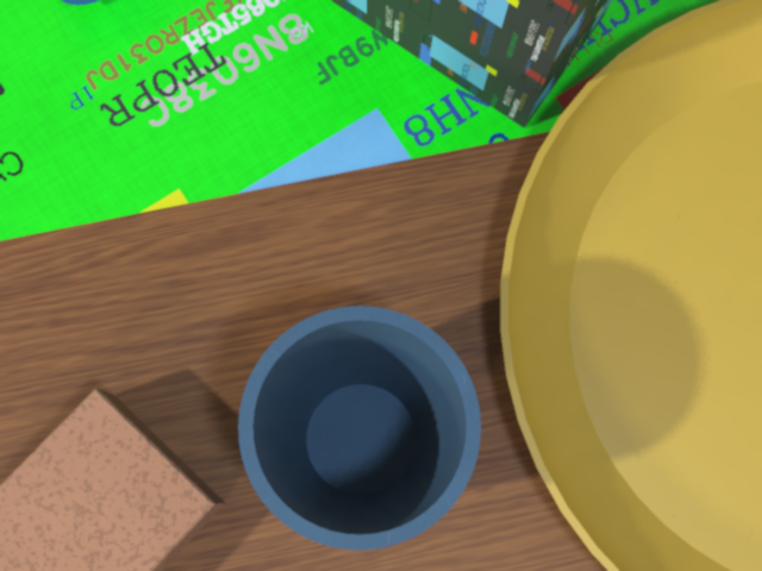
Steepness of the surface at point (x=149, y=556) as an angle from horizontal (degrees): 0
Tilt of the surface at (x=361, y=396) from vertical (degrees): 90
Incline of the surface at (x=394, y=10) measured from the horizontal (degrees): 90
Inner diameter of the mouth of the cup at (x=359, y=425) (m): 0.061
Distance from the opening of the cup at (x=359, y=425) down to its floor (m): 0.079
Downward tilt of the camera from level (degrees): 79
